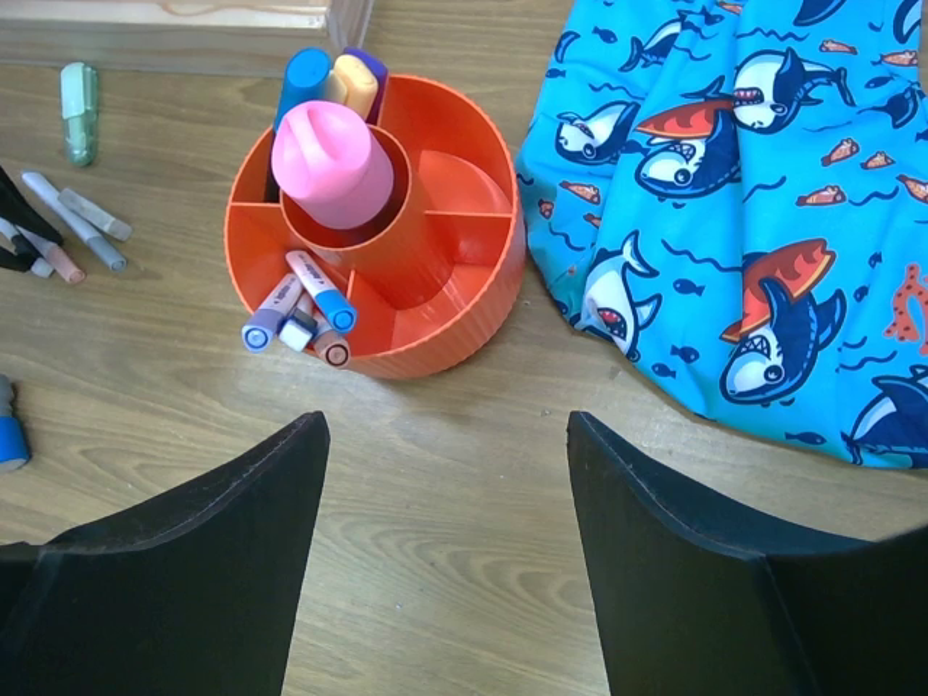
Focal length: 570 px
With the gripper as reference, the shark-print cloth at x=722, y=158 sits to the right.
To reach the round orange tub at x=432, y=279, the hand has to go left.
The z-distance from the camera to the shark-print cloth at x=722, y=158 is 0.31 metres.
Counting only the direction the gripper points, the round orange tub at x=432, y=279 is ahead of the jaw tips by 0.15 metres.
